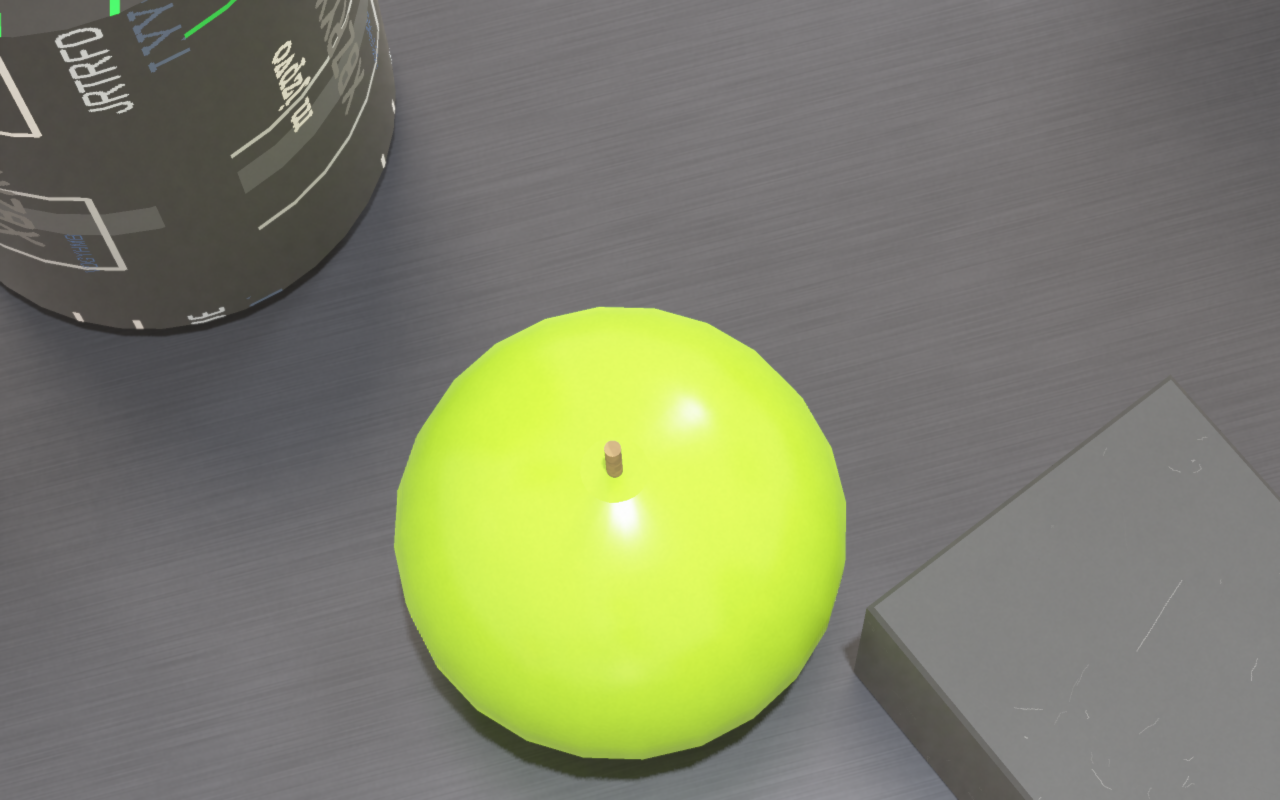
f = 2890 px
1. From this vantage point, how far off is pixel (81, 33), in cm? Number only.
39.4
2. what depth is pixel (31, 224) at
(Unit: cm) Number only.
45.8
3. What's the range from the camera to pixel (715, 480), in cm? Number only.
42.8
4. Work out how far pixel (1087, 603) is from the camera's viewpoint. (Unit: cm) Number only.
44.2
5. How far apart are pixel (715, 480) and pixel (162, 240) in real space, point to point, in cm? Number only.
10.2
